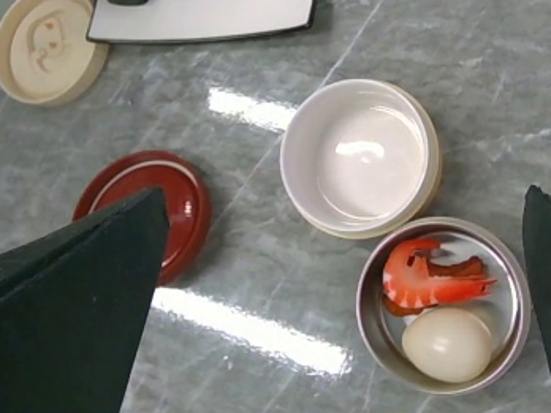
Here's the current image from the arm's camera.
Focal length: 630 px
1. Tell me the sideways distance I'd have to cover to line up with the metal bowl near (x=504, y=310). [millimeters]
The arm's lateral step to align the jaws with the metal bowl near (x=504, y=310) is 102 millimetres to the right.
2. tcp to the red lid along the approach axis, how far
[millimeters]
Along where the gripper points, the separation between its tips and the red lid is 227 millimetres.
3. Tell me whether the jaws would still fall short of the metal bowl near (x=504, y=310) once pushed 200 millimetres along their axis. True or false?
false
4. How far sideways must you move the gripper to be aligned with the red lid (millimeters)?
With respect to the gripper tips, the lateral displacement of the red lid is 184 millimetres to the left.
